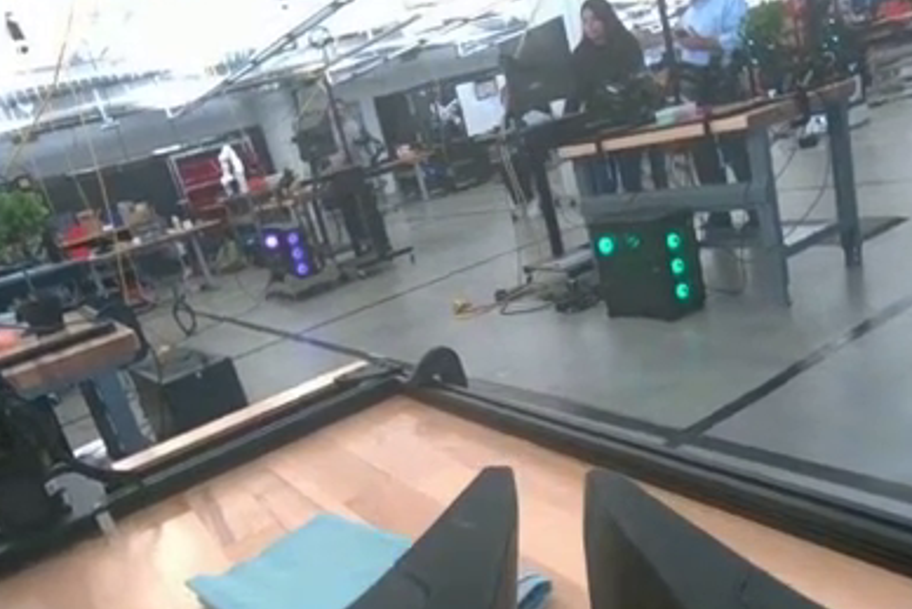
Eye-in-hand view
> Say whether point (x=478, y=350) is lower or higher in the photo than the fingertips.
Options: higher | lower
higher
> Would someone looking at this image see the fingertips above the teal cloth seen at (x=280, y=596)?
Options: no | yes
yes
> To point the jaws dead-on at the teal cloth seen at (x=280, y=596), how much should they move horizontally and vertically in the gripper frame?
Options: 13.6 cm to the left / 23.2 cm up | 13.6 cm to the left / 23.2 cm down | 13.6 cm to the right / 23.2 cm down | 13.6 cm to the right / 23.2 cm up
13.6 cm to the left / 23.2 cm down
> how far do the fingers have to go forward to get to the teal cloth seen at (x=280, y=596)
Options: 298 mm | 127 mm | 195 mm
298 mm
